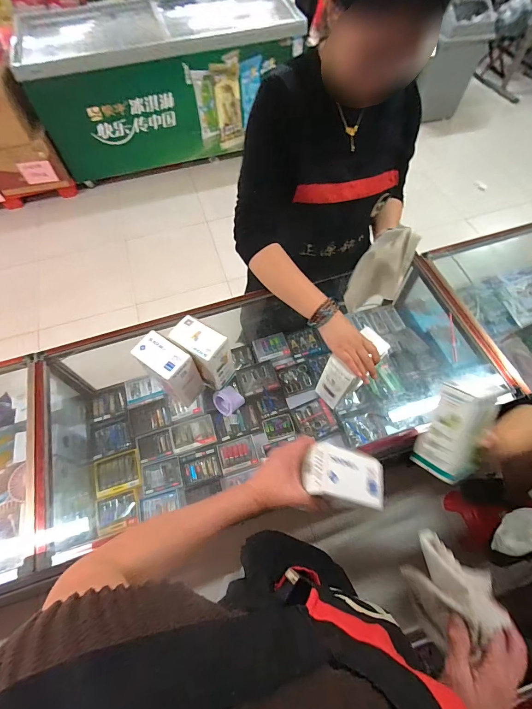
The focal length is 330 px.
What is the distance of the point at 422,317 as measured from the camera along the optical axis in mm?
1221

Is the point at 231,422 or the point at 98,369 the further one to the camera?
the point at 98,369

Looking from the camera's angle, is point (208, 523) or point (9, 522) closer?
point (208, 523)

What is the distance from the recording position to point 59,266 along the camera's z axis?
213.9 centimetres

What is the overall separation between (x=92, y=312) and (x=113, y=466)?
4.658 ft

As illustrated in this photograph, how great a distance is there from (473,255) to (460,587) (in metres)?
1.718

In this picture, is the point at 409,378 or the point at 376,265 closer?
the point at 376,265

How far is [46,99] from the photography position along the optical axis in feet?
6.567

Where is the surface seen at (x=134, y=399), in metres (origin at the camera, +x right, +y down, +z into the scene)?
(-0.456, 0.156, 1.160)

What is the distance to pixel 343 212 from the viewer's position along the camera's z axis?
0.821m

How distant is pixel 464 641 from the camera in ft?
1.220

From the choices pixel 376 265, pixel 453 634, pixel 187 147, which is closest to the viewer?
pixel 453 634

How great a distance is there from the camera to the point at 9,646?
0.622ft

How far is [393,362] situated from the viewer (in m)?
1.162

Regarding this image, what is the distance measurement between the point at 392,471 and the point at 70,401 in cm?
140.7

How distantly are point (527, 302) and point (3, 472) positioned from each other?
1.871 meters

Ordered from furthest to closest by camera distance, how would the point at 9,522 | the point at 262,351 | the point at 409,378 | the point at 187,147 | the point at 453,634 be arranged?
the point at 187,147
the point at 262,351
the point at 409,378
the point at 9,522
the point at 453,634

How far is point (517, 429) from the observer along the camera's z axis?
0.818m

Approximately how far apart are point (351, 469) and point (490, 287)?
125.8 centimetres

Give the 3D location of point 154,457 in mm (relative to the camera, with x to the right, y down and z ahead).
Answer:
(-354, 327, 1054)

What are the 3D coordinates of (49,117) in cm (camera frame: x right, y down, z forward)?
(-135.3, -148.0, 207.9)

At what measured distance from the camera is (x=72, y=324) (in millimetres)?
2107

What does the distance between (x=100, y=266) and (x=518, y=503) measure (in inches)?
99.50
